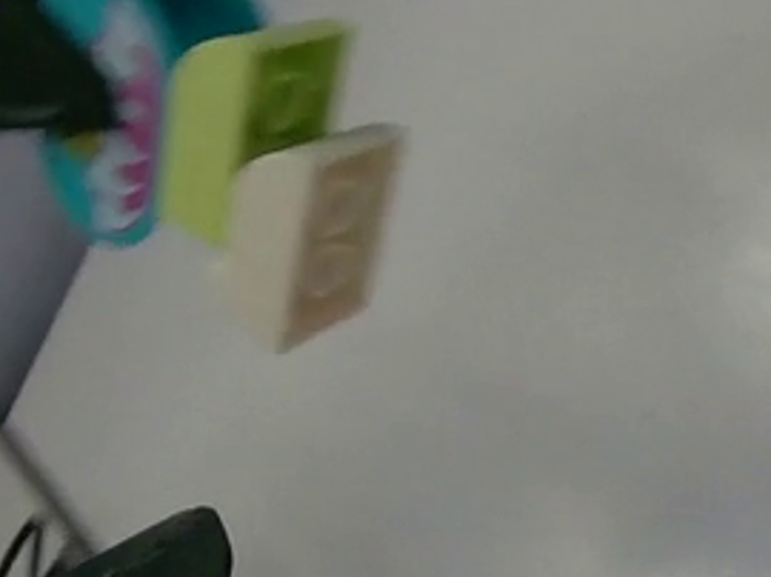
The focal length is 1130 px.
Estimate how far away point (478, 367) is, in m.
0.575
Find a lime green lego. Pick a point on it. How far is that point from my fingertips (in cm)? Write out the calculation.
Where the fingertips would meet: pixel (507, 533), depth ≈ 14.9 cm
Lime green lego: pixel (249, 92), depth ≈ 22.3 cm
Ahead = object depth - fingertip depth = 22.3 - 14.9 = 7.4 cm
Right of the fingertips ≈ -5.4 cm
Down from the fingertips ≈ -7.8 cm
Distance = sqrt(ahead^2 + right^2 + down^2) = sqrt(7.4^2 + (-5.4)^2 + (-7.8)^2) = 12.0 cm
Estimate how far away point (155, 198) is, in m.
0.248
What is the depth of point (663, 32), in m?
0.546
